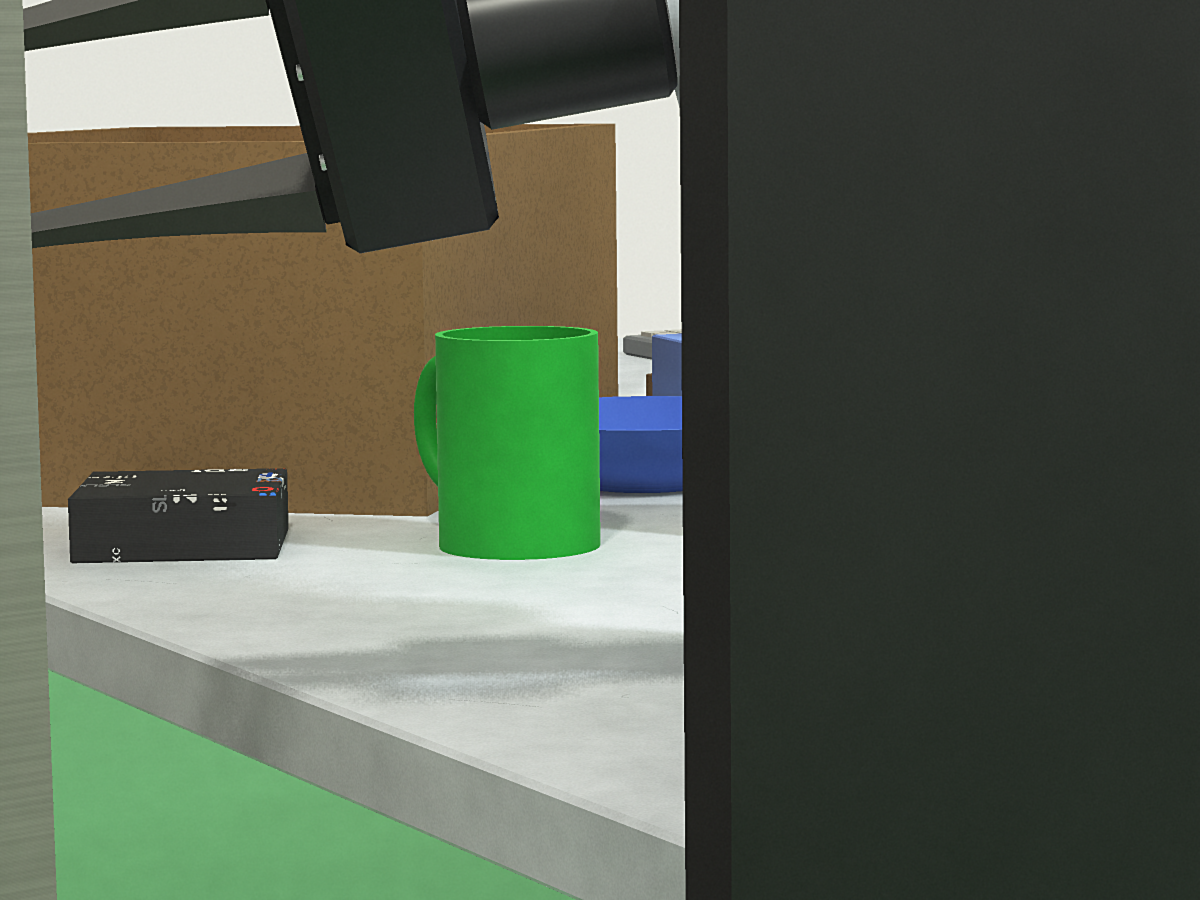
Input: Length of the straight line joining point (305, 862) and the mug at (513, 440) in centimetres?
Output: Around 191.0 cm
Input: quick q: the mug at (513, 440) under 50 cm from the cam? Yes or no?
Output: No
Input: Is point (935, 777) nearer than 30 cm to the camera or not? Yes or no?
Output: No
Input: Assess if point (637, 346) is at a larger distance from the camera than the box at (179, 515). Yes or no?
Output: Yes
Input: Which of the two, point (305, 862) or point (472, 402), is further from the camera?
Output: Point (305, 862)
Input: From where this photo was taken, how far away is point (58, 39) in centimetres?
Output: Around 81.5 cm
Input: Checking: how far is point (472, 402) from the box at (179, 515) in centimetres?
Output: Around 13.1 cm
